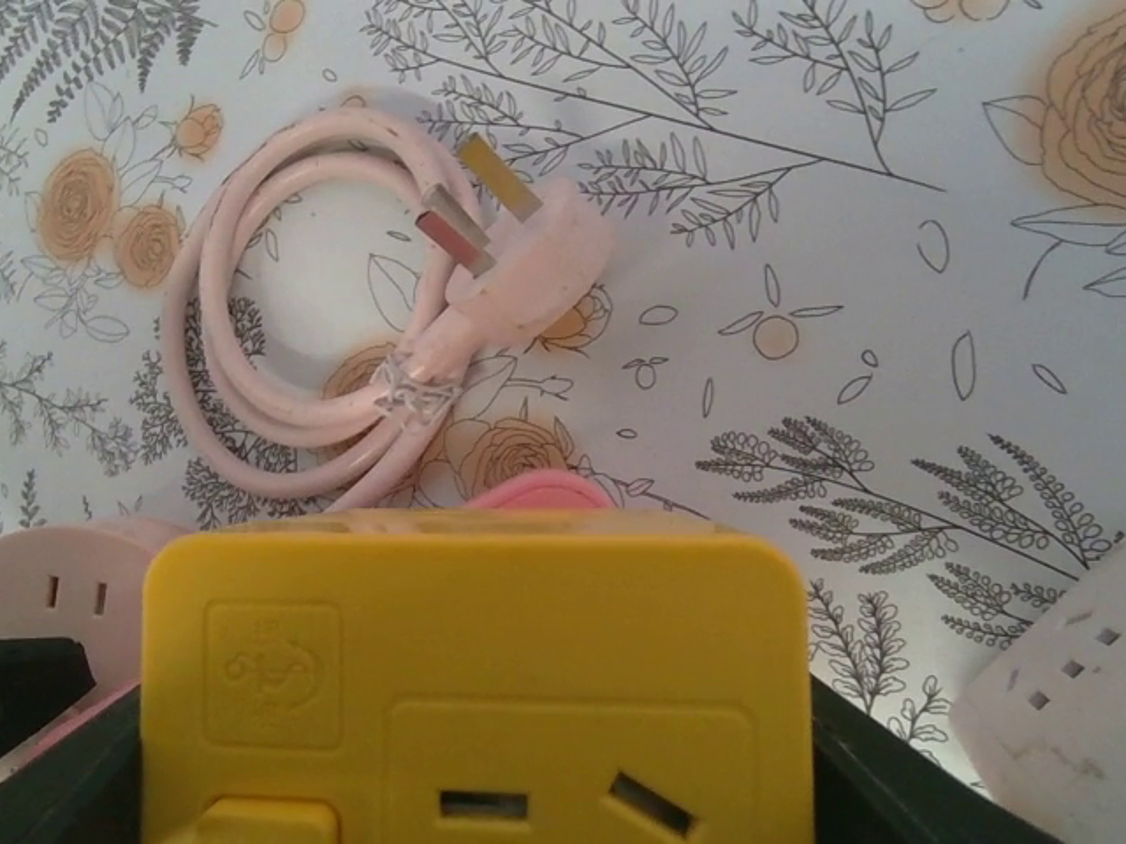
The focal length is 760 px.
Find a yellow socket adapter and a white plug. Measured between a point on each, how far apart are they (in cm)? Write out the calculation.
Yellow socket adapter: pixel (442, 676), depth ~ 6.9 cm
White plug: pixel (1079, 711), depth ~ 9.8 cm
Offset across the image ~ 8.4 cm
Depth offset = 9.8 - 6.9 = 2.9 cm
Total distance = sqrt(offset across the image**2 + depth offset**2) = sqrt(8.4**2 + 2.9**2) = 8.9 cm
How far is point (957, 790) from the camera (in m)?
0.063
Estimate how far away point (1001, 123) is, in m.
0.146
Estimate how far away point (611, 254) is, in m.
0.176
